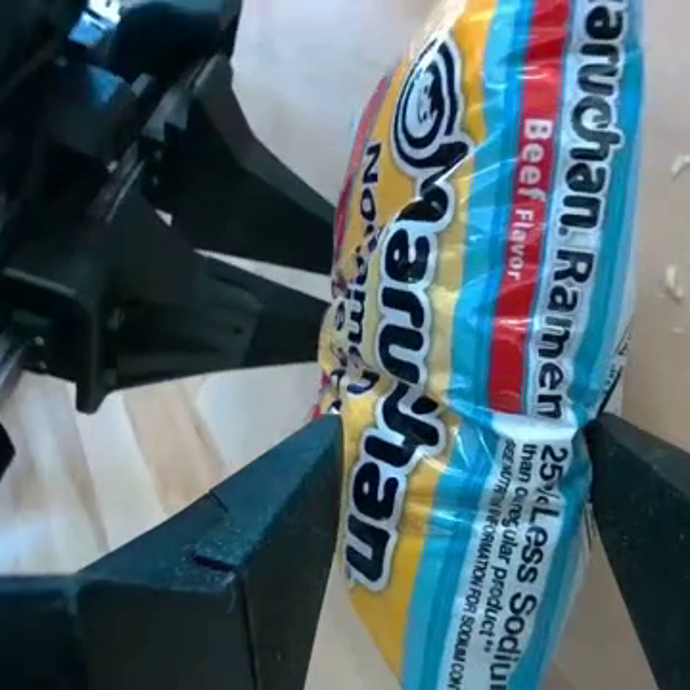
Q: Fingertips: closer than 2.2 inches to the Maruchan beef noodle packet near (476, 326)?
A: yes
